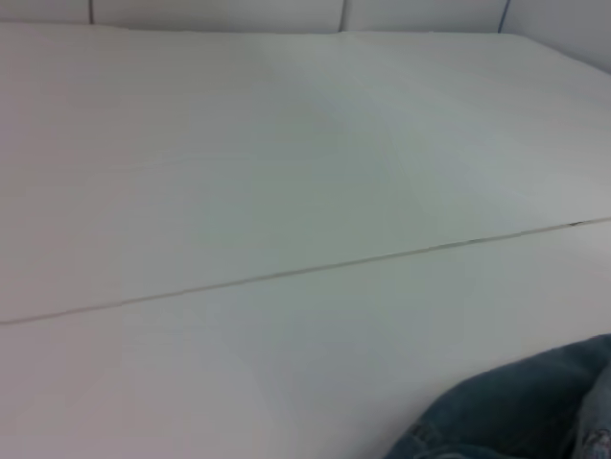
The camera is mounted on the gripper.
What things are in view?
A large pale surface, pale panels along the top edge and some dark blue fabric are in view.
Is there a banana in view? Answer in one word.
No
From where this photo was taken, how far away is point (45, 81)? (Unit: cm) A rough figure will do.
63
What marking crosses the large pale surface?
A thin, dark line runs across it at a slight slant.
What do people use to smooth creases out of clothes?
An iron
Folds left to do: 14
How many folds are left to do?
There are 14 folds left to do.
